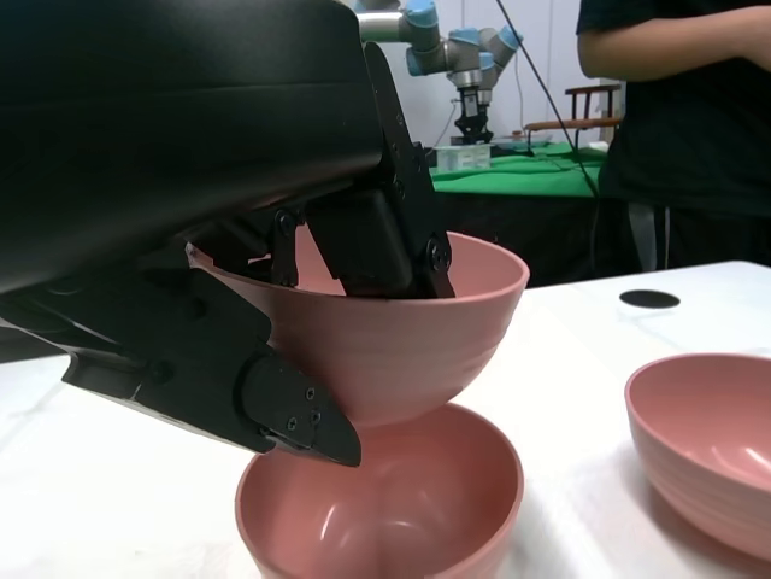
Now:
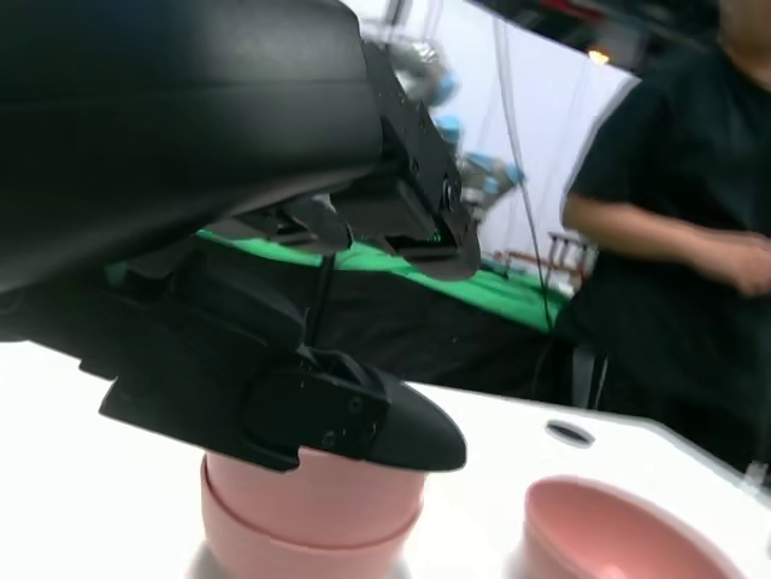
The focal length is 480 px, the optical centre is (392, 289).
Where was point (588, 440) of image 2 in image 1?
[672, 302]
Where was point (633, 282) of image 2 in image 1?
[677, 110]
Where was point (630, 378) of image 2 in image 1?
[699, 218]
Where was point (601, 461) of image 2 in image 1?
[694, 320]
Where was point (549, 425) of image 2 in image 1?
[623, 297]
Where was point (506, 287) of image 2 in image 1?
[534, 165]
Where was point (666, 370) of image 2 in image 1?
[740, 197]
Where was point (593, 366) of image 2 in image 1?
[653, 218]
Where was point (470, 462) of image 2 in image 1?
[547, 367]
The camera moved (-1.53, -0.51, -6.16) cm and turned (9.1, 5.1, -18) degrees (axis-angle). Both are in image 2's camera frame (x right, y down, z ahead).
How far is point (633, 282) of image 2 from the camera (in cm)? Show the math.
Same point in image 1: (677, 110)
Lens distortion: small
Without the rotation = (677, 110) rotated by (-9.1, -5.1, 18) degrees = (641, 279)
Parallax in x = 641 - 633 = 8 px, too small to triangulate
Depth by eye ≈ 87.4 cm
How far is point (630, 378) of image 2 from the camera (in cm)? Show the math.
Same point in image 1: (699, 218)
Lens distortion: small
Without the rotation = (699, 218) rotated by (-9.1, -5.1, 18) degrees = (639, 382)
Parallax in x = 639 - 630 = 9 px, too small to triangulate
Depth by eye ≈ 83.6 cm
